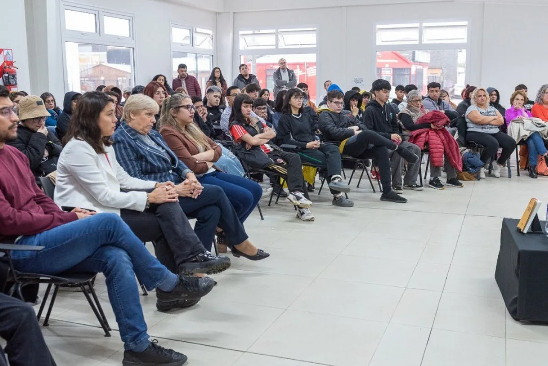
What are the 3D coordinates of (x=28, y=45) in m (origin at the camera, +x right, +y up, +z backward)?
(-3.28, 1.83, -7.53)

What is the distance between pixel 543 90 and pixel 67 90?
6806 millimetres

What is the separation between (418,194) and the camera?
616cm

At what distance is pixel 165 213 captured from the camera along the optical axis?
2.88 meters

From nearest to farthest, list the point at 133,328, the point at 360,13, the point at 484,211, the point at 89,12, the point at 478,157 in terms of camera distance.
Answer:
the point at 133,328
the point at 484,211
the point at 478,157
the point at 89,12
the point at 360,13

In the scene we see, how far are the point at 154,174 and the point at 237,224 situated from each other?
56cm

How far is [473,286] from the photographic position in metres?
3.34

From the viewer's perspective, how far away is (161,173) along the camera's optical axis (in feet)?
10.7

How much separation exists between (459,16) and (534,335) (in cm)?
1015

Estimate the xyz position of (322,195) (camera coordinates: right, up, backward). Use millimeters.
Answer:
(505, -134, -6043)

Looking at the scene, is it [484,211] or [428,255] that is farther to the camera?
[484,211]

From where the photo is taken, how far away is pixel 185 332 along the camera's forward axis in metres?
2.70

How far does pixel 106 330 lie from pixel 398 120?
4.75m

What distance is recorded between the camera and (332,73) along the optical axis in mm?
12717

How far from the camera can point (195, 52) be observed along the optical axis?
40.0 ft

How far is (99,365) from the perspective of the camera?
2.36 m

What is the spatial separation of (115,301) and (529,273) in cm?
189

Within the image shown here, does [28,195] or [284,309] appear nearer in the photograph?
[28,195]

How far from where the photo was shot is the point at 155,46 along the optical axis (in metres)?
10.6

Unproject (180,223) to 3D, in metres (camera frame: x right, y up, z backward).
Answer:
(-0.47, -0.21, -2.88)

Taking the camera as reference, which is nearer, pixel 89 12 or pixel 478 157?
pixel 478 157

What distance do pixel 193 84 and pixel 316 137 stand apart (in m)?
5.13

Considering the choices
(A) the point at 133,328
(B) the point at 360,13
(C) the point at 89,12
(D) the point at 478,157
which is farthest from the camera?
(B) the point at 360,13
